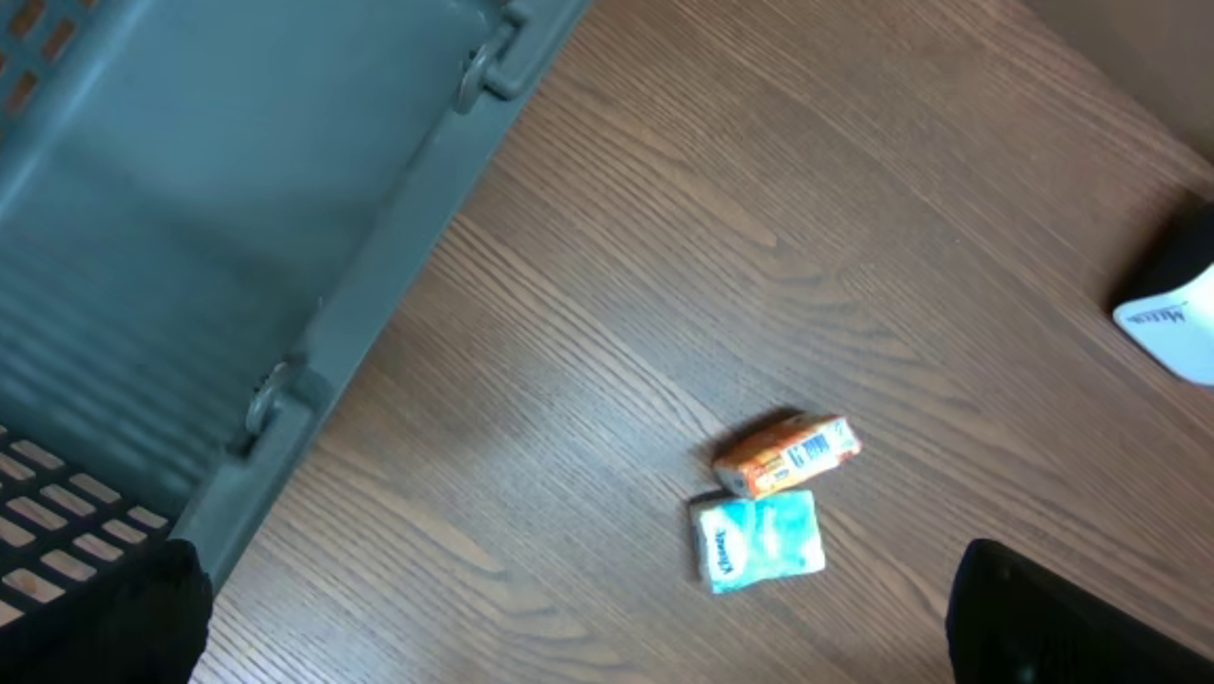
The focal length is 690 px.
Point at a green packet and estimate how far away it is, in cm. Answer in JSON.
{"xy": [758, 535], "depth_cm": 42.5}
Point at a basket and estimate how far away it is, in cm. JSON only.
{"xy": [188, 137], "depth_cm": 40.7}
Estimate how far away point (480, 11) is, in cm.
42.5
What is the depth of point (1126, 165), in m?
0.49
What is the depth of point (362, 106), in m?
0.42
